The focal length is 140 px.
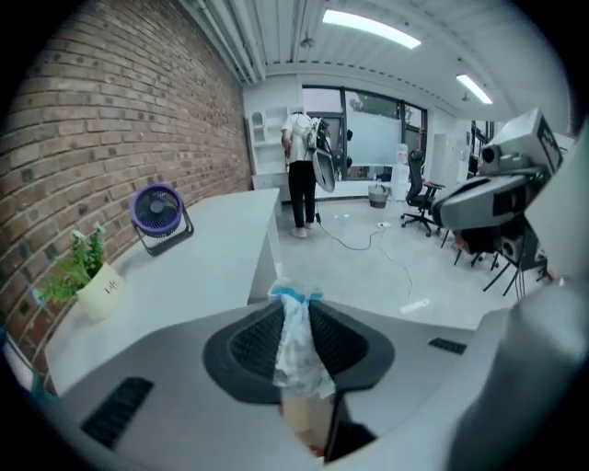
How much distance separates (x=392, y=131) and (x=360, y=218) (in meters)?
2.610

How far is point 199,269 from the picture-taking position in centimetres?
26.6

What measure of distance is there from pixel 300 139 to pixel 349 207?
1670 millimetres

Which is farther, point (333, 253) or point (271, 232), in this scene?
point (333, 253)

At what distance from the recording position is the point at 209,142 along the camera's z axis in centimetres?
100.9

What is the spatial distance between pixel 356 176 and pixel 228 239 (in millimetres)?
3477

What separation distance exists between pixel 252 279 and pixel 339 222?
1.981 metres

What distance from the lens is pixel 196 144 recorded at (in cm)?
83.7

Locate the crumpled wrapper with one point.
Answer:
(296,354)

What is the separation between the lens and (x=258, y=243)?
35.3 centimetres

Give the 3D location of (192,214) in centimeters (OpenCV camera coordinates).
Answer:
(-52.4, -10.7, 62.7)

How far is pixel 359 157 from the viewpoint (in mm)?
2790

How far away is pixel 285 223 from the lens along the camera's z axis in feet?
7.025

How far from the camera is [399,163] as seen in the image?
2.420 meters

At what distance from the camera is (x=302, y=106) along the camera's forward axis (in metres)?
1.871

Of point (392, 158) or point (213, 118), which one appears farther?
point (392, 158)

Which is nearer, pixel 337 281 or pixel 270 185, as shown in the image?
pixel 337 281

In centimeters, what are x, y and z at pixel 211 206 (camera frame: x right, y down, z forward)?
(-47.5, -16.7, 72.6)
